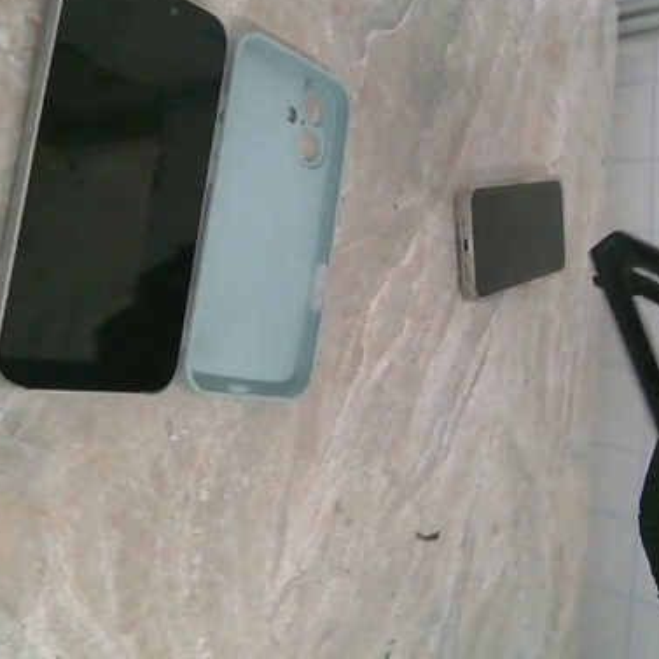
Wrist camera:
Which way across the photo must the pale blue case near column 270, row 217 be dragged so that it reaches the phone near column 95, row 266? Answer right or left.
left

Is 10 centimetres of forward travel too little to carry the fingertips to the point where they line up with the pale blue case near column 270, row 217? Answer yes or no.
Yes

